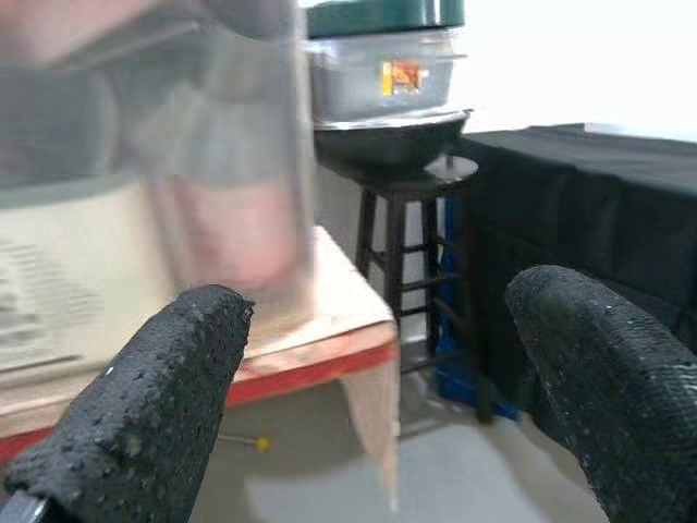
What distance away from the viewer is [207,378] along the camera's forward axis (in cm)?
7.9

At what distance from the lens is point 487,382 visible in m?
1.137

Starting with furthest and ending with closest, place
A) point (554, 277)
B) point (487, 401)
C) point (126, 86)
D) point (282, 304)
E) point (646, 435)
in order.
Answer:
1. point (487, 401)
2. point (282, 304)
3. point (126, 86)
4. point (554, 277)
5. point (646, 435)

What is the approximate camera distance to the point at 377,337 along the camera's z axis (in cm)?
31.9

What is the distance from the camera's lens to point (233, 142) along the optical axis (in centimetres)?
27.3

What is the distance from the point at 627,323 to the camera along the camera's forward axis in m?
0.070

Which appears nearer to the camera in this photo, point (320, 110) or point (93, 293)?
point (93, 293)

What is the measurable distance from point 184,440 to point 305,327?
0.257 meters

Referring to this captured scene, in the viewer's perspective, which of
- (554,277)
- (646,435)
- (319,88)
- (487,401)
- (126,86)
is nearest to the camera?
(646,435)

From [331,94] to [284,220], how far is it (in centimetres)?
57.5

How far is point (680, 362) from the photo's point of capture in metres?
0.062

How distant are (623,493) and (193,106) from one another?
26.4 cm

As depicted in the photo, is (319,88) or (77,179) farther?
(319,88)

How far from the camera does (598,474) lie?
72mm

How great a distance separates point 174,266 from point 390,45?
0.659 metres

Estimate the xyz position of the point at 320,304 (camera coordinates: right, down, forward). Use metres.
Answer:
(-0.023, 0.033, 0.351)

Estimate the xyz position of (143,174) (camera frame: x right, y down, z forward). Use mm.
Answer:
(-123, -53, 263)

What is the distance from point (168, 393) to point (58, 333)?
277mm

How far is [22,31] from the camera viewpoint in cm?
22.2

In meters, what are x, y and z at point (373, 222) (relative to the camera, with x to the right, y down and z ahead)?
(0.057, -0.098, 1.086)

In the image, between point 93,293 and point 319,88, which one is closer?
point 93,293

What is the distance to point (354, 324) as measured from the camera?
0.326m
